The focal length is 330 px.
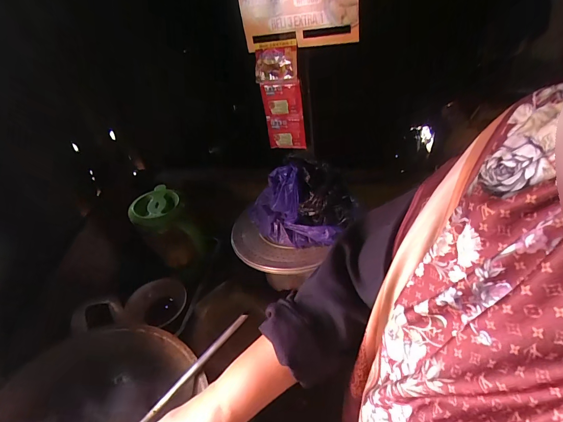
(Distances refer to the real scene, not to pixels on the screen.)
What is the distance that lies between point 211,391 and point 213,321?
1.361ft

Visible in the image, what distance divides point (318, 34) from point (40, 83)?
66.6cm

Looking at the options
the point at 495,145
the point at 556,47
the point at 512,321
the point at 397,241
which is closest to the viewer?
the point at 512,321

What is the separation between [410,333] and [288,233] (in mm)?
383

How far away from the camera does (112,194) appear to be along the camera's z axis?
2.975ft

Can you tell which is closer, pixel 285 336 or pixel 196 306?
pixel 285 336

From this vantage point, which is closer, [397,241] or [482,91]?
[397,241]

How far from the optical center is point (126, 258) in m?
0.99

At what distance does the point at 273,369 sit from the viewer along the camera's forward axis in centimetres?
35.7

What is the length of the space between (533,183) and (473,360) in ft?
0.39

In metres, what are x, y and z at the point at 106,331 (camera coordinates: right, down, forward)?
(-0.316, 0.218, 0.588)

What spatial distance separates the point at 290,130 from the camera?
2.571 feet

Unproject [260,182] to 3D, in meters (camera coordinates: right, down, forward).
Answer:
(-0.074, -0.096, 1.116)

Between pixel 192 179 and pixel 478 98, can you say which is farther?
pixel 478 98

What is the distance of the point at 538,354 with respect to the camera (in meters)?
0.17

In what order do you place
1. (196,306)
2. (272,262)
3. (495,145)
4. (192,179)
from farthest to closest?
(192,179) > (196,306) > (272,262) > (495,145)

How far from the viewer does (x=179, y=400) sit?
0.49 m

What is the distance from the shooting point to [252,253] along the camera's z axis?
0.69 m

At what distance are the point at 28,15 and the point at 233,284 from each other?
0.69 meters

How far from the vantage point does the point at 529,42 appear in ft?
4.97

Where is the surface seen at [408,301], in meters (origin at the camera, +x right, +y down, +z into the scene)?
(0.114, 0.082, 0.292)

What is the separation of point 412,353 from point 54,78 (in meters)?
0.92

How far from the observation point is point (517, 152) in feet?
0.73
